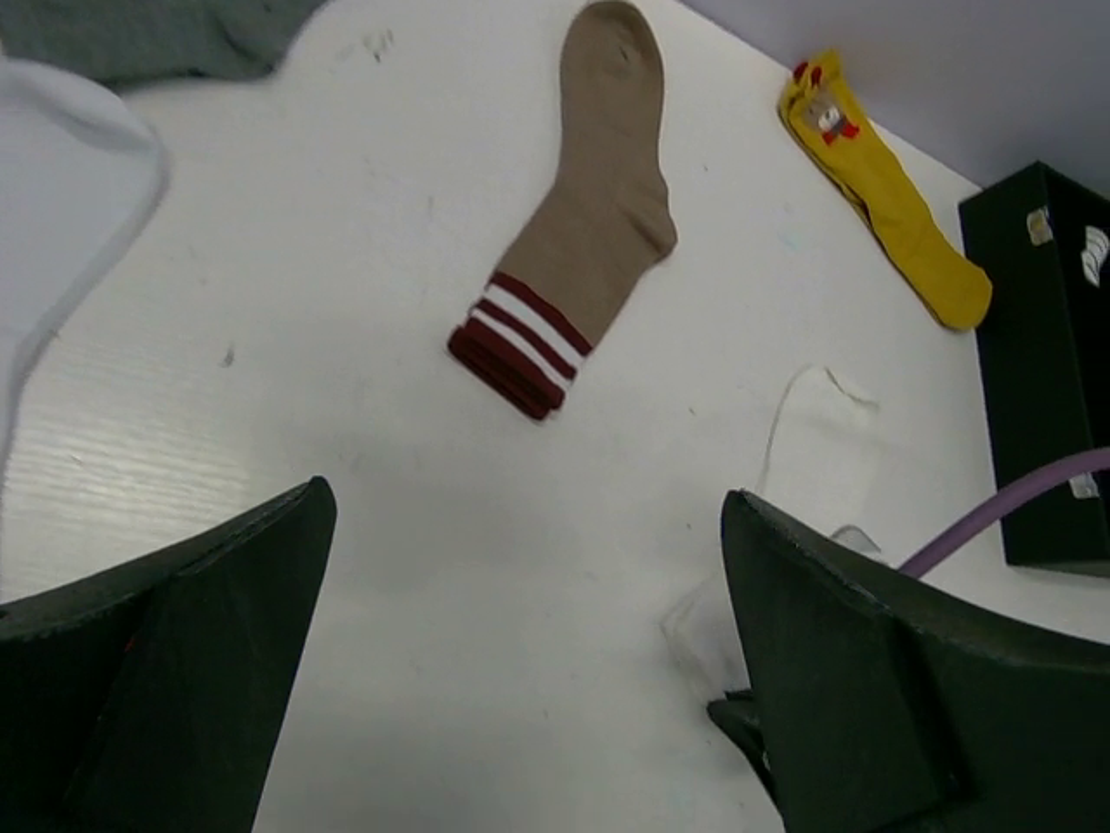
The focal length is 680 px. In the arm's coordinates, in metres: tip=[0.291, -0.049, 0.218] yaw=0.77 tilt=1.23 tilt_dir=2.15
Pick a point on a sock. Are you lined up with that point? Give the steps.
Sock: at (599, 229)
Spot straight below the gripper: (337, 569)
Gap right in the image ≈ 0.139 m
Gap up in the image ≈ 0.219 m
Image right, in the arm's axes = (cos(yaw), sin(yaw)) = (cos(0.77), sin(0.77)) = (0.718, 0.696)
Image up, in the arm's axes = (-sin(yaw), cos(yaw)) = (-0.696, 0.718)
Move = gap right · image right + gap up · image up = 0.139 · (0.718, 0.696) + 0.219 · (-0.696, 0.718) = (-0.053, 0.254) m
Target = tip + move = (0.291, -0.049) + (-0.053, 0.254) = (0.238, 0.205) m
Distance to move = √((-0.053)² + 0.254²) = 0.259 m
Lined up (within 0.02 m)? 0.259 ≥ 0.02, so no
